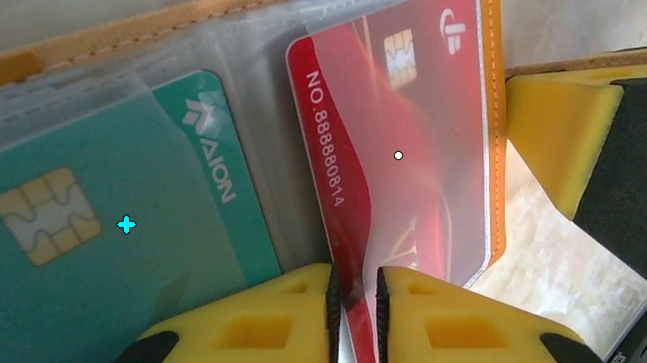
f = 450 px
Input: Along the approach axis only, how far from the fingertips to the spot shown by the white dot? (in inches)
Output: 0.6
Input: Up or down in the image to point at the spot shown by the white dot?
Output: up
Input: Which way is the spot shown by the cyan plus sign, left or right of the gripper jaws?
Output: left
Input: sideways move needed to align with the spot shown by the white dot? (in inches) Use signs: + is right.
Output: 0.3
